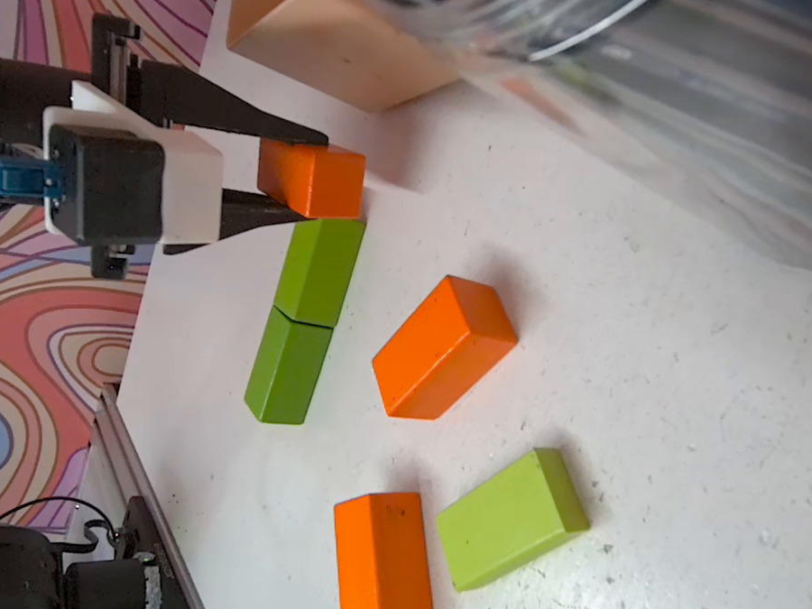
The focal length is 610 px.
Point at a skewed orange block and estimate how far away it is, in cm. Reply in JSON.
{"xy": [315, 178], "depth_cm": 28.5}
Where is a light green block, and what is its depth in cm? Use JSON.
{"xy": [520, 516], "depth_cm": 22.3}
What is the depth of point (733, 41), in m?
0.09
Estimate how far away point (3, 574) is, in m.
0.41
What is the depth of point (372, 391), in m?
0.33
